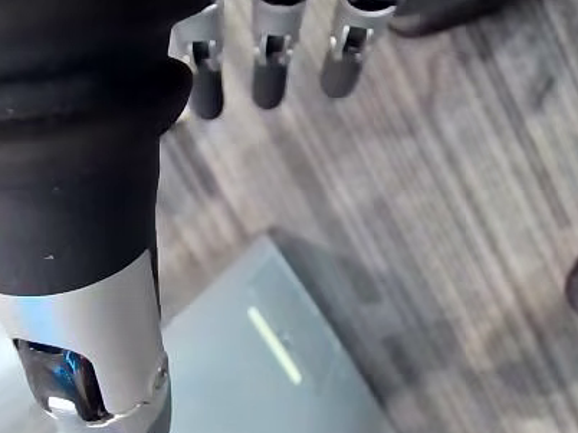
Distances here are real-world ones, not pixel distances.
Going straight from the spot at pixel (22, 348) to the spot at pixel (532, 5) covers 0.51 m.
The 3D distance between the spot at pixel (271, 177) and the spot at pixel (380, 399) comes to 0.34 m.
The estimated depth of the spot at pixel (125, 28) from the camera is 0.05 m.
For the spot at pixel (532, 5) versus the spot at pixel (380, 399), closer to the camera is the spot at pixel (532, 5).
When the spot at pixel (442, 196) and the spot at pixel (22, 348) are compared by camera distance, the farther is the spot at pixel (442, 196).
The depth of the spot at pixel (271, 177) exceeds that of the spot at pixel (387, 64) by 0.09 m.
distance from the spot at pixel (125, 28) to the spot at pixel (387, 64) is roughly 0.48 m
